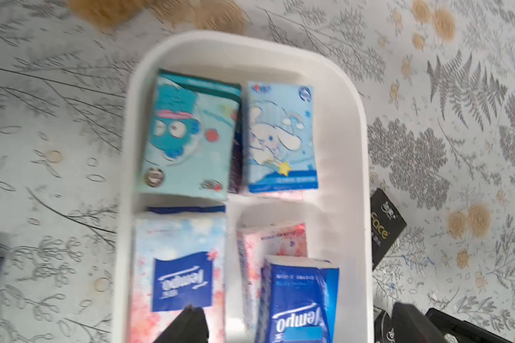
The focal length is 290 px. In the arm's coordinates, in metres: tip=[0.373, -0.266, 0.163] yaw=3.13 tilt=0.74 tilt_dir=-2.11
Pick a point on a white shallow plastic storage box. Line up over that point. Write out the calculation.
White shallow plastic storage box: pixel (217, 55)
Going straight down, the gripper lands at: (216, 249)
Gap right in the image: about -0.013 m
Gap up in the image: about 0.129 m
Image right, in the arm's axes = (cos(yaw), sin(yaw)) = (cos(3.13), sin(3.13)) = (-1.000, 0.012)
Image up, in the arm's axes = (-sin(yaw), cos(yaw)) = (-0.012, -1.000)
Move = gap right * image right + gap up * image up = -0.013 * (-1.000, 0.012) + 0.129 * (-0.012, -1.000) = (0.011, -0.129) m
New position = tip + move = (0.373, -0.266) + (0.011, -0.129) = (0.384, -0.395) m
Length of the move = sqrt(0.011^2 + (-0.129)^2) = 0.129 m
Lined up before moving (within 0.02 m)? 0.129 >= 0.02, so no
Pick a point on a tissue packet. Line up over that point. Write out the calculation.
Tissue packet: pixel (278, 166)
Going straight down, the gripper lands at: (216, 249)
Gap right in the image: about 0.029 m
Gap up in the image: about 0.058 m
Image right, in the arm's axes = (cos(yaw), sin(yaw)) = (cos(3.13), sin(3.13)) = (-1.000, 0.012)
Image up, in the arm's axes = (-sin(yaw), cos(yaw)) = (-0.012, -1.000)
Move = gap right * image right + gap up * image up = 0.029 * (-1.000, 0.012) + 0.058 * (-0.012, -1.000) = (-0.030, -0.058) m
New position = tip + move = (0.373, -0.266) + (-0.030, -0.058) = (0.343, -0.324) m
Length of the move = sqrt((-0.030)^2 + (-0.058)^2) = 0.065 m
Lined up before moving (within 0.02 m)? 0.065 >= 0.02, so no
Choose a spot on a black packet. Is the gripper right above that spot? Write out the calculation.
Black packet: pixel (388, 224)
Going straight down, the gripper lands at: (216, 249)
Gap right in the image: about 0.160 m
Gap up in the image: about 0.016 m
Image right, in the arm's axes = (cos(yaw), sin(yaw)) = (cos(3.13), sin(3.13)) = (-1.000, 0.012)
Image up, in the arm's axes = (-sin(yaw), cos(yaw)) = (-0.012, -1.000)
Move = gap right * image right + gap up * image up = 0.160 * (-1.000, 0.012) + 0.016 * (-0.012, -1.000) = (-0.160, -0.014) m
New position = tip + move = (0.373, -0.266) + (-0.160, -0.014) = (0.213, -0.280) m
Length of the move = sqrt((-0.160)^2 + (-0.014)^2) = 0.161 m
Lined up (within 0.02 m)? 0.161 >= 0.02, so no
